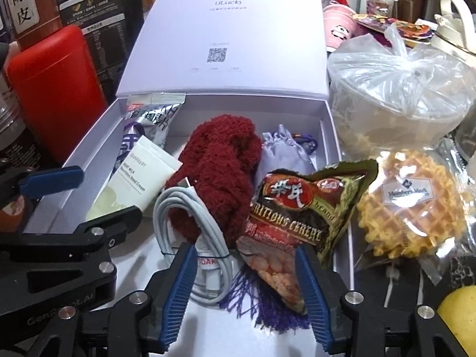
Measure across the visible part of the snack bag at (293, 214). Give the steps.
Real size: about 5.2 cm
Endpoints: (255, 193), (338, 238)
Apparent size = sqrt((338 - 255)^2 + (238 - 193)^2) = 94 px
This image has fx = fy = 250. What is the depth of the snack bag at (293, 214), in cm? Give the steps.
Depth = focal length * real size / apparent size = 250 * 5.2 / 94 = 13.8 cm
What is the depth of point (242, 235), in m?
0.144
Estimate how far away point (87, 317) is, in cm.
6.4
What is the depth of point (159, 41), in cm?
24.8
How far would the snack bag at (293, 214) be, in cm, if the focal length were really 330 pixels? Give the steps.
Depth = focal length * real size / apparent size = 330 * 5.2 / 94 = 18.3 cm
